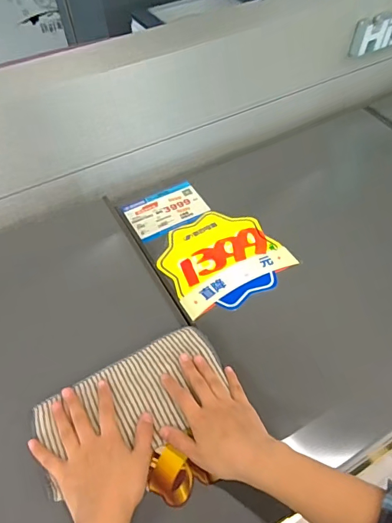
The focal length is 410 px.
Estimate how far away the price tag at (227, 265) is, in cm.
67.3
